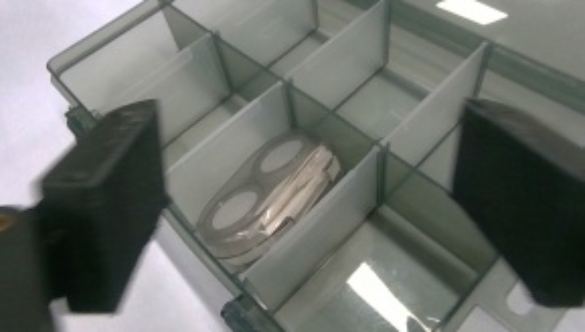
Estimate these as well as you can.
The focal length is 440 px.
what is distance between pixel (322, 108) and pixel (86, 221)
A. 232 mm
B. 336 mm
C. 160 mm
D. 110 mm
D.

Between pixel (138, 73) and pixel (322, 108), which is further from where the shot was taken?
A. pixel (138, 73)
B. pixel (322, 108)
A.

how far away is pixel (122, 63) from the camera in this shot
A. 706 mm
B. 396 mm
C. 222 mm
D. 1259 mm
C.

